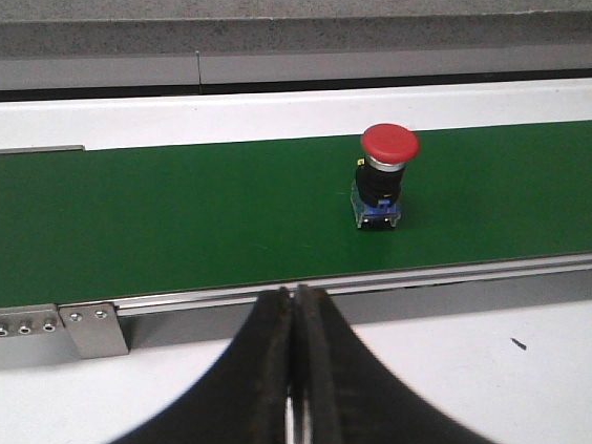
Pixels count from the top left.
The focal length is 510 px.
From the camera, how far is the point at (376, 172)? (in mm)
I'd say 348 mm.
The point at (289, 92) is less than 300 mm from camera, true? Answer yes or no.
No.
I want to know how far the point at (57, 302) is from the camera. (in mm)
331 mm from the camera.
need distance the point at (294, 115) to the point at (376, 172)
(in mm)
Around 254 mm, point to point.
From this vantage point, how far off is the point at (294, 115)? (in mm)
Close to 580 mm.
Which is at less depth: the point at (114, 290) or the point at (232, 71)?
The point at (114, 290), I think.
